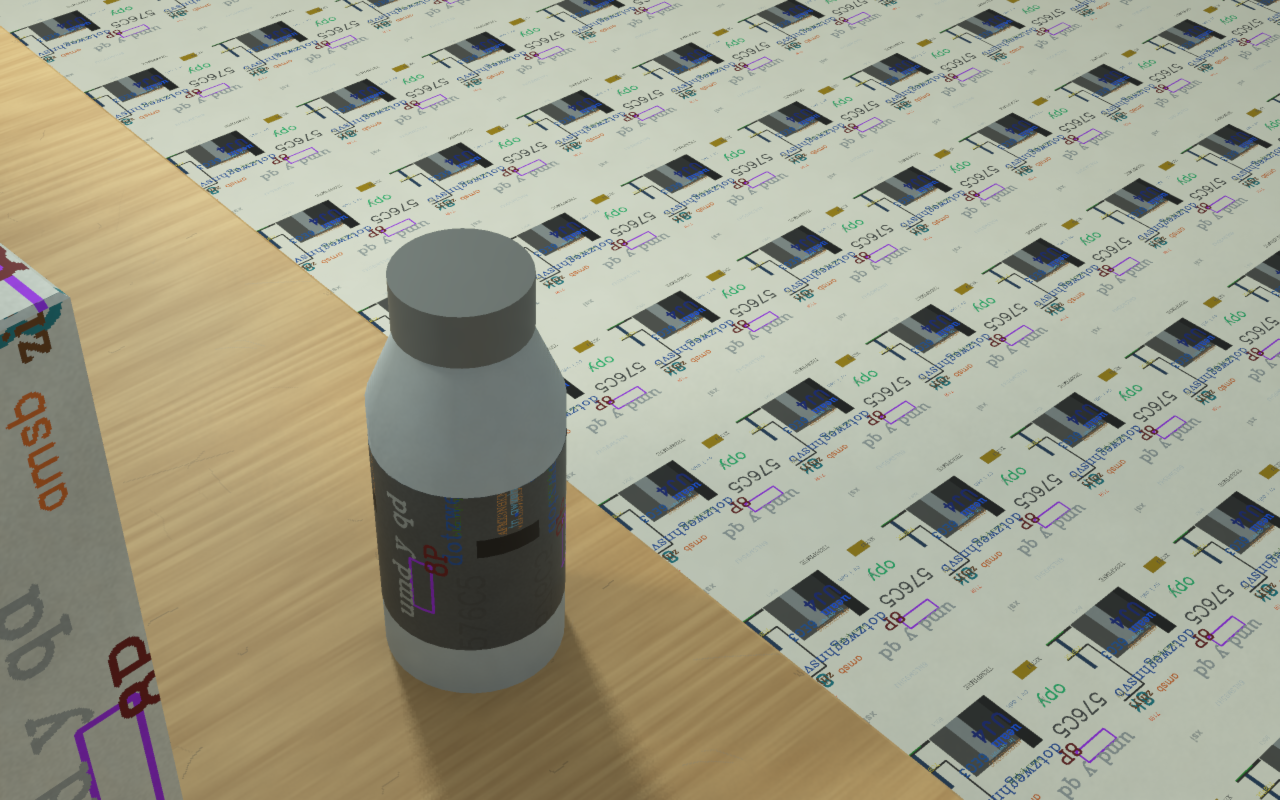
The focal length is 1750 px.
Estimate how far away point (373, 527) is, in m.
0.443
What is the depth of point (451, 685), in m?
0.402
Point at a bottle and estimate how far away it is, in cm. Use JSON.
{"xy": [468, 465], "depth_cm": 35.7}
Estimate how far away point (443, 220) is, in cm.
160.2
